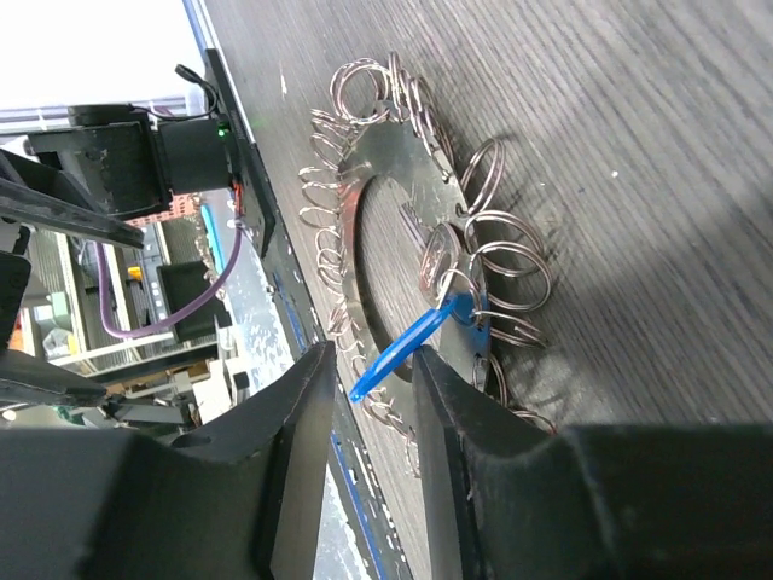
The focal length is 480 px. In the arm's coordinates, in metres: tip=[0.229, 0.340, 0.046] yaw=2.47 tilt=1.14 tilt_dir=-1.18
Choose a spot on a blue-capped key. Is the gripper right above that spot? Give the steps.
Blue-capped key: pixel (414, 337)
Spot straight below the gripper: (391, 347)
Error right in the image ≈ 0.004 m
Error up in the image ≈ 0.003 m
Image right, in the arm's axes = (cos(yaw), sin(yaw)) = (cos(2.47), sin(2.47)) = (-0.783, 0.622)
Image up, in the arm's axes = (-sin(yaw), cos(yaw)) = (-0.622, -0.783)
Move = error right × image right + error up × image up = 0.004 × (-0.783, 0.622) + 0.003 × (-0.622, -0.783) = (-0.005, 0.000) m
Goal = tip + move = (0.229, 0.340) + (-0.005, 0.000) = (0.224, 0.340) m
Length of the move = √((-0.005)² + 0.000²) = 0.005 m
Lined up (within 0.02 m)? 0.005 < 0.02, so yes
